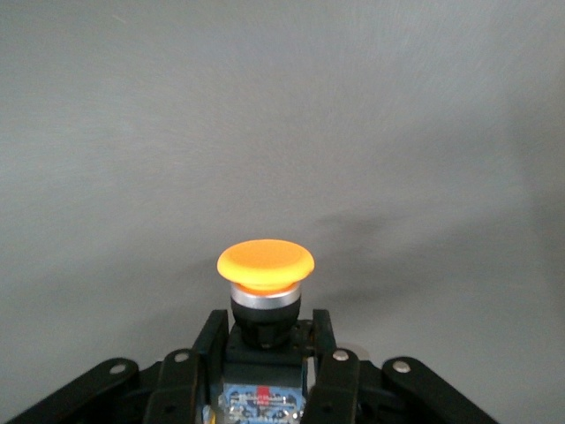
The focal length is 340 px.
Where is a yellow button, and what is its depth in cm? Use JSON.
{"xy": [267, 265], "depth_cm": 12.9}
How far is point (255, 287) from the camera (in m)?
0.127
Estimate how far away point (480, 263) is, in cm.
22.2
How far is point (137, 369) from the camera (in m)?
0.111
